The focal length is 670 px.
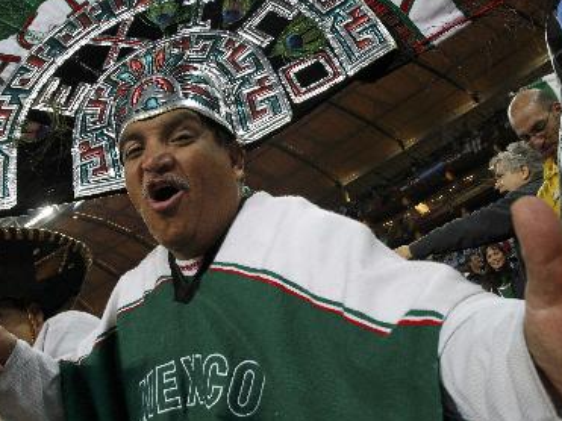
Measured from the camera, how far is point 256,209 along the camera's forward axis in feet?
5.31

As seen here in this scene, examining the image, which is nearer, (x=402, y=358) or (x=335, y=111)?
(x=402, y=358)

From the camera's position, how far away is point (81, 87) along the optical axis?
7.72ft

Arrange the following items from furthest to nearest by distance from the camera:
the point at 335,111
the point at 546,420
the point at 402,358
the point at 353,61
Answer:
the point at 335,111 > the point at 353,61 > the point at 402,358 > the point at 546,420

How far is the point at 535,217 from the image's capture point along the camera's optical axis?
27.7 inches

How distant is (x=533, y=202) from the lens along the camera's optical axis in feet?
2.33

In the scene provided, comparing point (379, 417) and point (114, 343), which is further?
point (114, 343)

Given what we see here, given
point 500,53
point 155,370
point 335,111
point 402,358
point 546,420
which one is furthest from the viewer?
point 335,111

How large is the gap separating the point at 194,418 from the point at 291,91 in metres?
1.09

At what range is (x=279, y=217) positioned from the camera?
1.54 meters

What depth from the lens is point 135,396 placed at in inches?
63.2

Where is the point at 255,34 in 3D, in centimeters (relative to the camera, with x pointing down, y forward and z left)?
(-58, 223, 8)

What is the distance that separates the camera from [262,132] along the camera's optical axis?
2.05m

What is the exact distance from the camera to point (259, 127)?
2047 millimetres

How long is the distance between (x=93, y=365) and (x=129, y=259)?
10.4 m

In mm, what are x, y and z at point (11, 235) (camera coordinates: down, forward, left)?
(101, 2760, 1089)

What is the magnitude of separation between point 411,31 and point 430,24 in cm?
6

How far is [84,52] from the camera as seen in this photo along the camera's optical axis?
2.47 meters

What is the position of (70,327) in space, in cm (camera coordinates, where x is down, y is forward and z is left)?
(41, 236, 73)

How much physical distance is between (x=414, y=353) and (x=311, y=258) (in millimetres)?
347

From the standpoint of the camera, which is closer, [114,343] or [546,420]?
[546,420]

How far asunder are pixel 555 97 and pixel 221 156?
2056 mm

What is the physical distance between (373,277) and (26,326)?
81.9 inches
